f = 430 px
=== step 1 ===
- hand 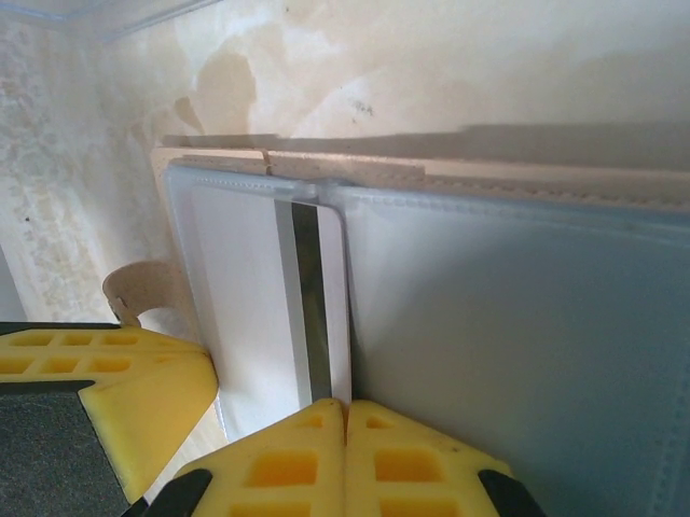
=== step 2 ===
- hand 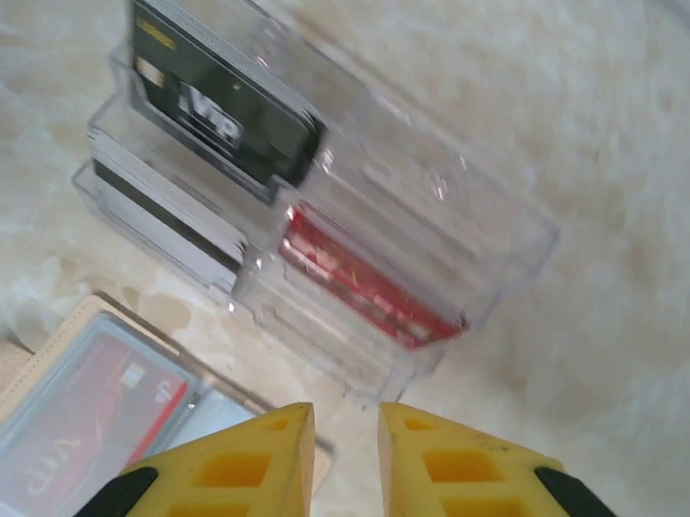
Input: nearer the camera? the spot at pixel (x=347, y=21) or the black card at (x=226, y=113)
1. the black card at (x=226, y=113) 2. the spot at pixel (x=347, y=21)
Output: 1.
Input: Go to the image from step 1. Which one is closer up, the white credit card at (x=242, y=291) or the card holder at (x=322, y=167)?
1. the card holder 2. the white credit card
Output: 1.
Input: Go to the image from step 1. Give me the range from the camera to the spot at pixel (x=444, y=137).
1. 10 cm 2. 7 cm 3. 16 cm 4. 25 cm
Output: 2.
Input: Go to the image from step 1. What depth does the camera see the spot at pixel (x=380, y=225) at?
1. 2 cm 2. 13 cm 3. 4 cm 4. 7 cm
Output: 4.
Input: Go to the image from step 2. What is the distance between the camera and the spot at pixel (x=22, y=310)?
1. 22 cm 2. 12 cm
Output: 1.
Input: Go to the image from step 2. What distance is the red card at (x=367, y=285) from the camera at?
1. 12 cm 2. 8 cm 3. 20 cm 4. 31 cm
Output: 3.
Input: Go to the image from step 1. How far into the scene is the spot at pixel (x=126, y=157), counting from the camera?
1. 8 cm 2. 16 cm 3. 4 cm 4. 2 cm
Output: 2.
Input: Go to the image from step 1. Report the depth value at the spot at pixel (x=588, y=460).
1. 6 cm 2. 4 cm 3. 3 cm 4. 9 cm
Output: 1.
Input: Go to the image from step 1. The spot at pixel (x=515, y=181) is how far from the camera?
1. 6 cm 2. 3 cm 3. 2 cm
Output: 1.
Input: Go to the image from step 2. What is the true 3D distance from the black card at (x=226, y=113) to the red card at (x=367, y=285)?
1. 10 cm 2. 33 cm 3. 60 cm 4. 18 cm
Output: 1.
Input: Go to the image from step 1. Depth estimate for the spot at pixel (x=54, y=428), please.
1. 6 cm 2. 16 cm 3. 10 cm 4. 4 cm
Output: 3.
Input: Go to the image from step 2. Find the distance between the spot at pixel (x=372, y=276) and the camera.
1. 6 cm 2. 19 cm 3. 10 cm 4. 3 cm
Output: 2.
